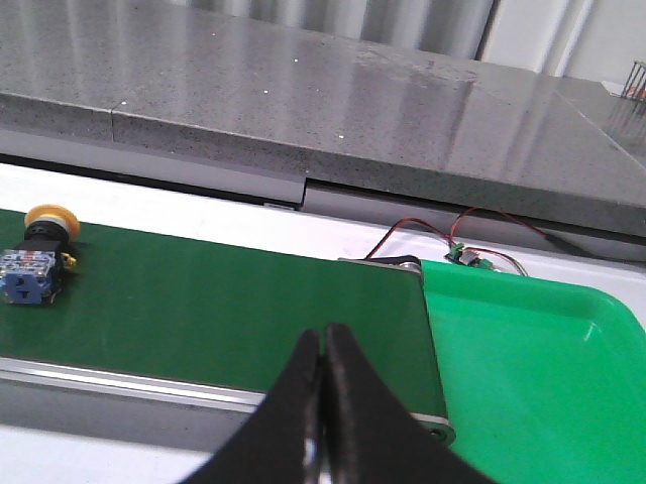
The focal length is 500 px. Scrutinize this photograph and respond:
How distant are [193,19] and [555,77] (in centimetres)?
78.1

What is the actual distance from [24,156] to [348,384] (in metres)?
0.648

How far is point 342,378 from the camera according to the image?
0.286ft

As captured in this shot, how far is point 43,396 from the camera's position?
0.327 meters

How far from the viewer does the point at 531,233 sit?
0.635 meters

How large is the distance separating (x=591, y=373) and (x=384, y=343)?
236mm

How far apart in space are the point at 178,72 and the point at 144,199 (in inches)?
8.77

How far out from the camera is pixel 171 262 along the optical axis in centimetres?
40.2

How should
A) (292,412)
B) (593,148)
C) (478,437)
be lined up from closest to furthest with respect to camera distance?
(292,412) → (478,437) → (593,148)

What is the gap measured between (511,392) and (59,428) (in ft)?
1.168

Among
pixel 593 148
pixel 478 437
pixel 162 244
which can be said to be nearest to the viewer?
pixel 478 437

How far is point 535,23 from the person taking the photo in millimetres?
1081

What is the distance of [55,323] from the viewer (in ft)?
1.098

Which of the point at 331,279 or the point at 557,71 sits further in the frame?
the point at 557,71

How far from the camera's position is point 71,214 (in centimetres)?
39.8

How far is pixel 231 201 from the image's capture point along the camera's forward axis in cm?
63.4

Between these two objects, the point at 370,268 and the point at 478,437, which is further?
the point at 370,268

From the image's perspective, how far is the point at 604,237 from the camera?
634 millimetres

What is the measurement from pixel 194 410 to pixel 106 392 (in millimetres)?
55

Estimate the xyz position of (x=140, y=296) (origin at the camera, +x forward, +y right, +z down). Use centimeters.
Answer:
(36.6, -13.1, 4.9)

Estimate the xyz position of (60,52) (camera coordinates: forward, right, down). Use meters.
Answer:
(0.699, -0.362, -0.247)

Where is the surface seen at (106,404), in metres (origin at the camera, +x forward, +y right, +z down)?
(0.324, -0.138, 0.113)

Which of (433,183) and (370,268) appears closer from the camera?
(370,268)
